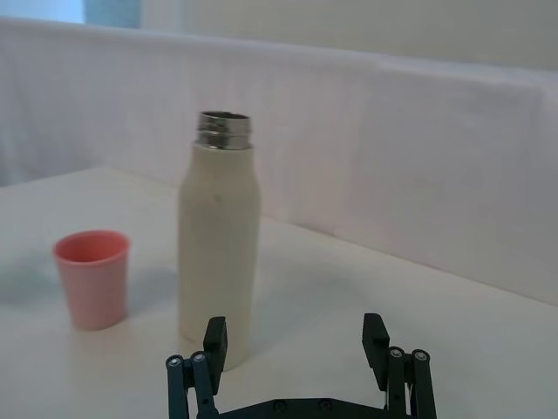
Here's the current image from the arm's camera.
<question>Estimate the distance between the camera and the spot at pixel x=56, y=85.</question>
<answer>30.2 in</answer>
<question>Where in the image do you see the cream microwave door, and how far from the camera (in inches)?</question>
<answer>no cream microwave door visible</answer>
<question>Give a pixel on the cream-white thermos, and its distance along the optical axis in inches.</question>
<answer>x=219, y=240, 10.2 in</answer>
